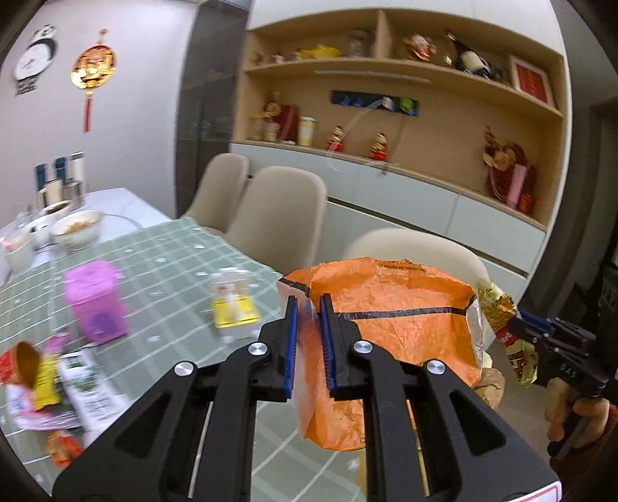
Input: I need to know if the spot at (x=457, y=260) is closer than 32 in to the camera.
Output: Yep.
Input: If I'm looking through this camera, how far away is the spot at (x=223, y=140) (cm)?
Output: Estimated at 136.9 cm.
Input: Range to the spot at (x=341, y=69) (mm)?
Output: I'd estimate 935 mm.
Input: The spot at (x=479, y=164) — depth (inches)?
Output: I'd estimate 33.5 in.
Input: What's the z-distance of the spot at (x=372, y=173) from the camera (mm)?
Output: Its depth is about 903 mm.
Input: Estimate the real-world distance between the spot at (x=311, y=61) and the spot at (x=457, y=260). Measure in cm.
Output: It's about 106.3 cm.
